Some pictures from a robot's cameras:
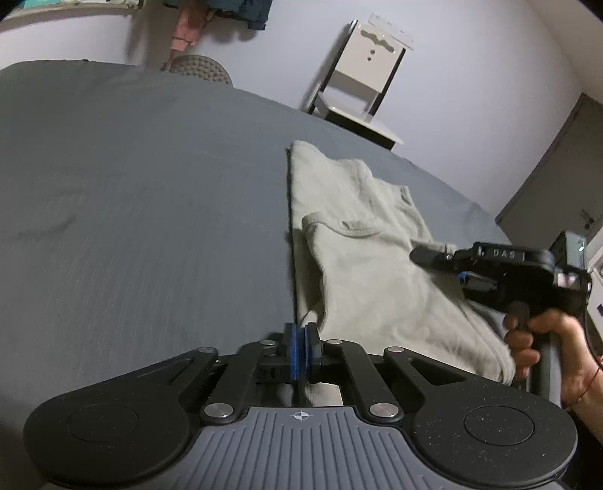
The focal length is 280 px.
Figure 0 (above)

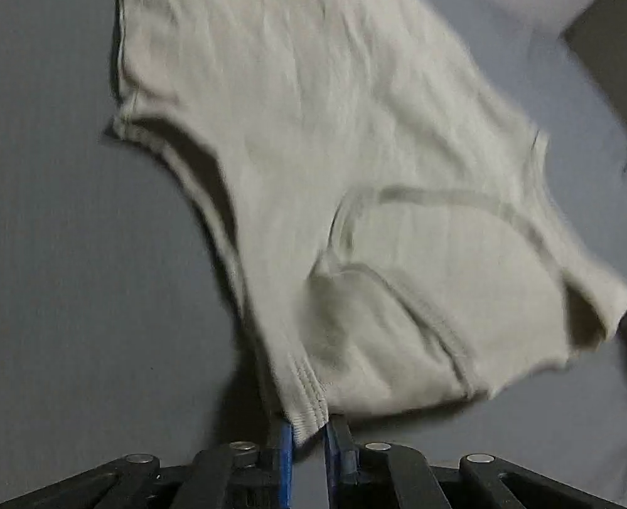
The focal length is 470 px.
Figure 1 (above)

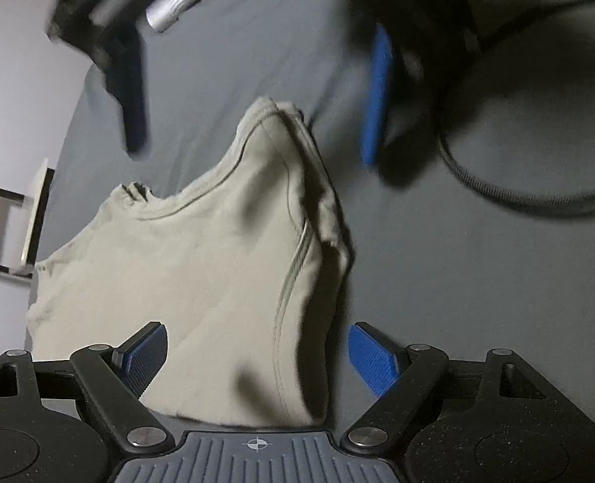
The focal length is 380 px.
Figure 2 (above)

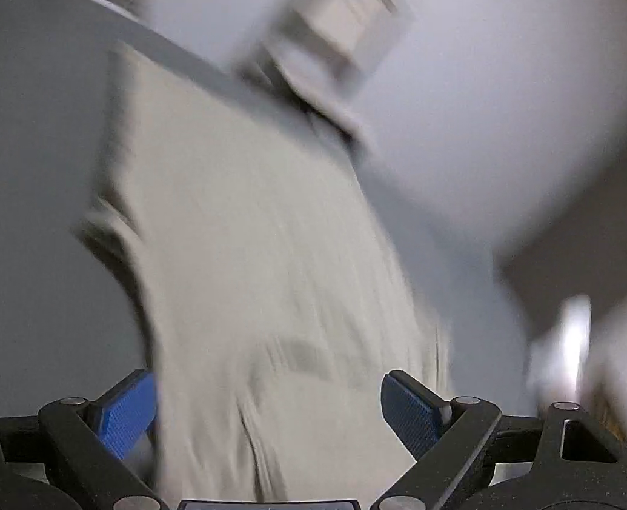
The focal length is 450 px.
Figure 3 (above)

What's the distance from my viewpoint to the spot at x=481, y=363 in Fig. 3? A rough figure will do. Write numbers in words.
fifty-six centimetres

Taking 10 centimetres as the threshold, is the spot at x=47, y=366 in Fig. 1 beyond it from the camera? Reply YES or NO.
YES

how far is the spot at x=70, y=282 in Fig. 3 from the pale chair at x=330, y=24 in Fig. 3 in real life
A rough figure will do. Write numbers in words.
one hundred sixty-six centimetres

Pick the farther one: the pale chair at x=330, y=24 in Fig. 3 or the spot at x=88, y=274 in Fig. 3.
the pale chair at x=330, y=24 in Fig. 3

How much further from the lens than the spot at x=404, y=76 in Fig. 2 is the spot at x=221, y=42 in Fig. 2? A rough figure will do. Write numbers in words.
fourteen centimetres

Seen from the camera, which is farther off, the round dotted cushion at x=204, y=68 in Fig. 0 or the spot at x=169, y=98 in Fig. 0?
the round dotted cushion at x=204, y=68 in Fig. 0

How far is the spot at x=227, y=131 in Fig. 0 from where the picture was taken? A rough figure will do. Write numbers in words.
thirty-three centimetres

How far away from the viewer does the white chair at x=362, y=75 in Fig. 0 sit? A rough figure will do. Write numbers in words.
one hundred thirty-one centimetres

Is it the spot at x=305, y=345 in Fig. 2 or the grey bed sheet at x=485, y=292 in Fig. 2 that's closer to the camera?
the grey bed sheet at x=485, y=292 in Fig. 2

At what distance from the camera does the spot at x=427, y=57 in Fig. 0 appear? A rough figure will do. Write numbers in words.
one hundred twenty-seven centimetres

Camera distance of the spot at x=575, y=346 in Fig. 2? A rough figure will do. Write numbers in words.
ten centimetres

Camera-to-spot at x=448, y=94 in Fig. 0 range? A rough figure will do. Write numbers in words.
one hundred forty-five centimetres

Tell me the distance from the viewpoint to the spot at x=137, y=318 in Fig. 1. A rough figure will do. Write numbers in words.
fifteen centimetres

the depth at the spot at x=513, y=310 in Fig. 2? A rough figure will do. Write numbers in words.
twelve centimetres

